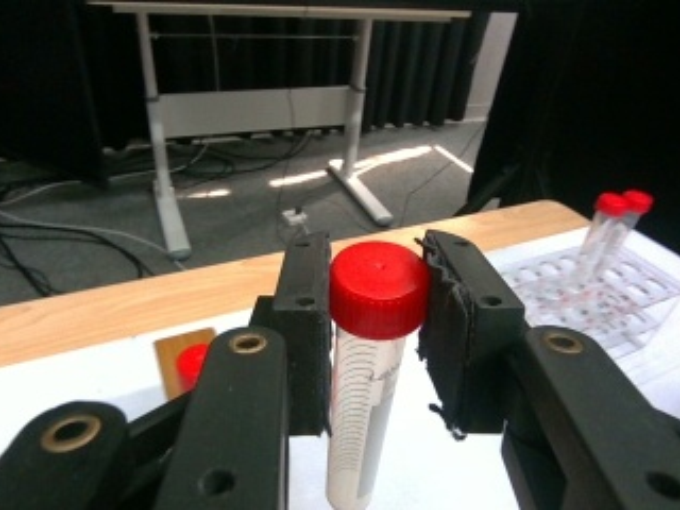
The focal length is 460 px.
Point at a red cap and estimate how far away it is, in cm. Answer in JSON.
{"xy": [375, 290], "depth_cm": 8.1}
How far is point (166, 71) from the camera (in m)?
1.82
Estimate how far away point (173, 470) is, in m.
0.05
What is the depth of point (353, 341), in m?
0.09
